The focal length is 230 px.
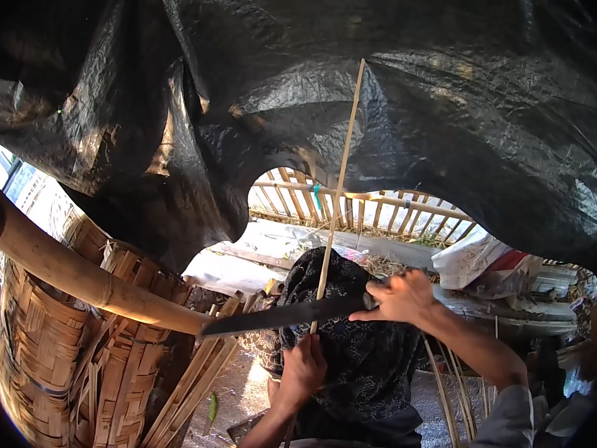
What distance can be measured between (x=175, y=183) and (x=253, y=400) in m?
0.965

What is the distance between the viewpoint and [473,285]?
93.4 cm

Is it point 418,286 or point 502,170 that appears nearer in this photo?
point 418,286

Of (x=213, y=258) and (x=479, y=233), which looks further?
(x=213, y=258)

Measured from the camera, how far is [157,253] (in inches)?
48.25

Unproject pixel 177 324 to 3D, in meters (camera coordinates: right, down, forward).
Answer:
(-0.334, 0.280, 0.525)

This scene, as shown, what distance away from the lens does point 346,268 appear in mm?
464

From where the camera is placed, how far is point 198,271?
1412 millimetres

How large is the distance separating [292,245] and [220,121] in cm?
90.8

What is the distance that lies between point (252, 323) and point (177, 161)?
81.5 centimetres

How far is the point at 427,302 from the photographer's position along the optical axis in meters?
0.301

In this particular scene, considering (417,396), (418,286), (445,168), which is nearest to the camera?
(418,286)

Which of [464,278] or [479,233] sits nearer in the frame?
[479,233]

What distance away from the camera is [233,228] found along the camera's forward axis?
0.983m

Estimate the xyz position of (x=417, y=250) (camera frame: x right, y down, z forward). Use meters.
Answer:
(0.684, 0.158, 1.193)

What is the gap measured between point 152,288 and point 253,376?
0.399 meters

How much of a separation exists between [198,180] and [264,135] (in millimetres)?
337

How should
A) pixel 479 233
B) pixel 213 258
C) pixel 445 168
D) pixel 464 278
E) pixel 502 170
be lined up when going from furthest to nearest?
pixel 213 258
pixel 464 278
pixel 479 233
pixel 445 168
pixel 502 170

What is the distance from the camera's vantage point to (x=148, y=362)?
496mm

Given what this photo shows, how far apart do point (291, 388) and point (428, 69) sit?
77.1 centimetres

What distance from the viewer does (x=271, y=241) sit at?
153.7 centimetres

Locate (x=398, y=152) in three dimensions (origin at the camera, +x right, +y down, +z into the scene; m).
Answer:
(0.364, -0.258, 0.749)

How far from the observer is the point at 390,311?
313 mm
